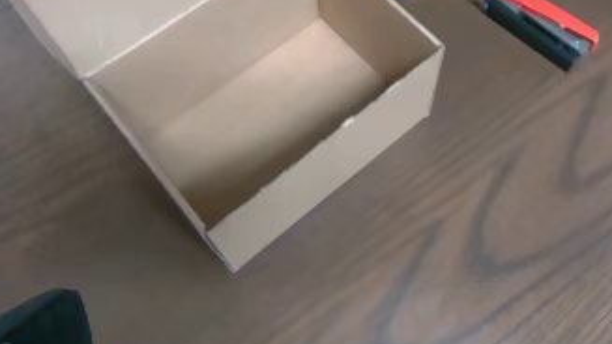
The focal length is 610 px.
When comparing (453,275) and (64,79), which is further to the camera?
(64,79)

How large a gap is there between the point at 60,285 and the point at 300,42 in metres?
0.26

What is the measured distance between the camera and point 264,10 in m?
0.46

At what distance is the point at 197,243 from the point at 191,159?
6.6 centimetres

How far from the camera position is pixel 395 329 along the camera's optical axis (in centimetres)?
42.1

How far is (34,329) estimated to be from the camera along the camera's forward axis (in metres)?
0.09

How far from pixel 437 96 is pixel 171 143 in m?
0.21

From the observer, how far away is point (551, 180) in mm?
450

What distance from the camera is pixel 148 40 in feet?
1.33

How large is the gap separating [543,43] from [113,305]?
15.12 inches

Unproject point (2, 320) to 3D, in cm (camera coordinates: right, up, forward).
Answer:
(-3.9, -1.9, 8.5)

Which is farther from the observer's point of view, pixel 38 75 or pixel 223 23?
pixel 38 75

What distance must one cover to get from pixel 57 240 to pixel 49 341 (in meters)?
0.40

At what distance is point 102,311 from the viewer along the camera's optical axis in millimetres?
441

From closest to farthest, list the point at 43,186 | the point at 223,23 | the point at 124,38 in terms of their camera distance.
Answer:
the point at 124,38 → the point at 223,23 → the point at 43,186

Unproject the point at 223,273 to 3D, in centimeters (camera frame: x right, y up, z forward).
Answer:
(-5.7, -7.0, 44.4)

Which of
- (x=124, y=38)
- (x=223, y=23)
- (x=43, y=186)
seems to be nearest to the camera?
(x=124, y=38)

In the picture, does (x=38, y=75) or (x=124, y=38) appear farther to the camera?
(x=38, y=75)

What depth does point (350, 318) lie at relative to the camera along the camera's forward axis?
0.43 meters

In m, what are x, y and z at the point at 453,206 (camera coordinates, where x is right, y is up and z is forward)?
(0.110, -0.025, 0.449)

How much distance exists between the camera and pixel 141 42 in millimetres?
405

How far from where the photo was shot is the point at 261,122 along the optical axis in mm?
485
